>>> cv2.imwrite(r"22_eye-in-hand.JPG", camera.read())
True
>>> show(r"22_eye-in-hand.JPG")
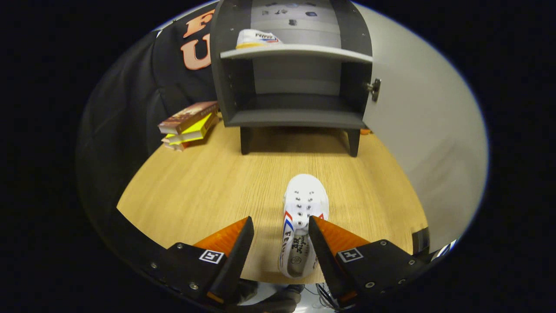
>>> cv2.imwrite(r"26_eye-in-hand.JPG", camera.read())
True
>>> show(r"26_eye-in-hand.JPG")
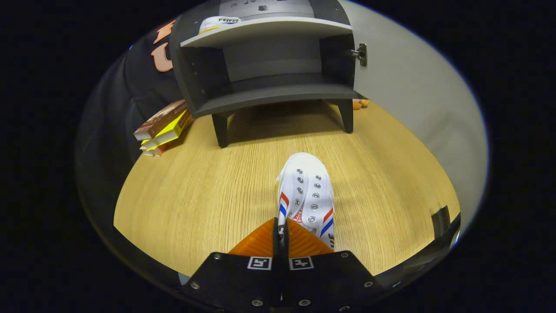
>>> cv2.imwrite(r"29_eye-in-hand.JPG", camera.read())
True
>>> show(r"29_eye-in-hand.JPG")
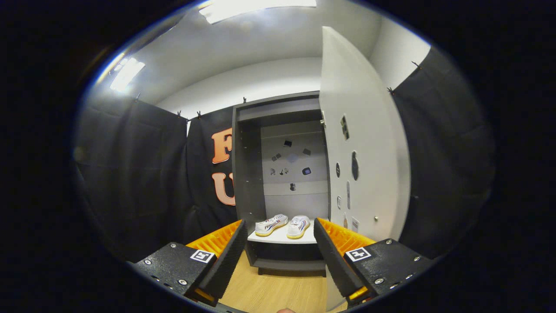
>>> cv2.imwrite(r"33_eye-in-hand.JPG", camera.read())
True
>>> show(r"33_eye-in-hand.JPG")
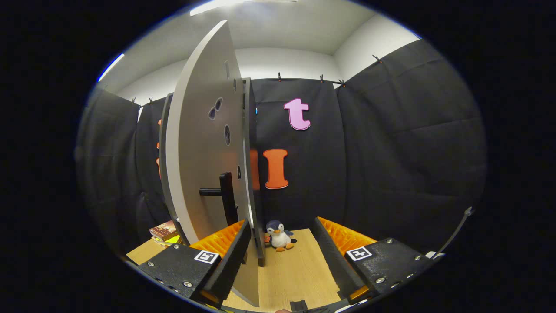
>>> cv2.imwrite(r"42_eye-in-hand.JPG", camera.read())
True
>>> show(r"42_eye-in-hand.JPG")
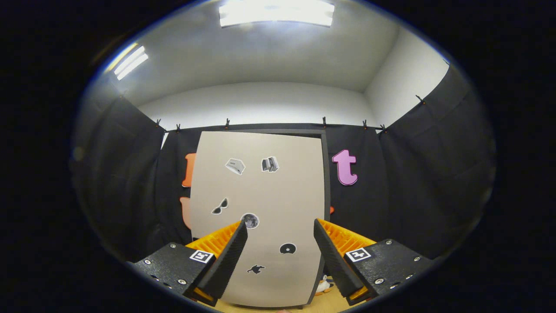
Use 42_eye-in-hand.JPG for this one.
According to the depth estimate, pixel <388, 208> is 70 centimetres from the camera.
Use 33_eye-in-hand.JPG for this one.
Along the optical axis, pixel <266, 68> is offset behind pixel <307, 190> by 27 centimetres.
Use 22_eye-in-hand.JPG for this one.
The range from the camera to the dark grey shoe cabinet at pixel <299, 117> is 30 centimetres.
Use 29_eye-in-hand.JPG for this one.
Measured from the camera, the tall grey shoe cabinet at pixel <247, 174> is 61 centimetres away.
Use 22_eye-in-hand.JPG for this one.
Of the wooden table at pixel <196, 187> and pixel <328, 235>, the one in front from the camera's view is pixel <328, 235>.
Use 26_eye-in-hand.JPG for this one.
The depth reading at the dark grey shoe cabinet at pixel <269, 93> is 24 centimetres.
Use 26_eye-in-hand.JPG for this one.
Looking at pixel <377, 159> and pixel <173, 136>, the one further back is pixel <173, 136>.
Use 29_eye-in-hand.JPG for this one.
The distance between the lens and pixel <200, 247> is 8 centimetres.
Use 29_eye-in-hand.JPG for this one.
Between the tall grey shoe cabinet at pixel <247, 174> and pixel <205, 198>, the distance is 73 centimetres.
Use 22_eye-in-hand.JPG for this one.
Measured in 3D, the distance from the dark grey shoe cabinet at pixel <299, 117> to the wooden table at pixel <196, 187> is 32 centimetres.
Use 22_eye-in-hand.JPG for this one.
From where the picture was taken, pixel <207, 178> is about 33 centimetres away.
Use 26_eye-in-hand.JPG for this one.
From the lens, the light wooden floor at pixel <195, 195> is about 23 centimetres away.
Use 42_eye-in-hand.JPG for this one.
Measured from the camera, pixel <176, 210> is 80 centimetres away.
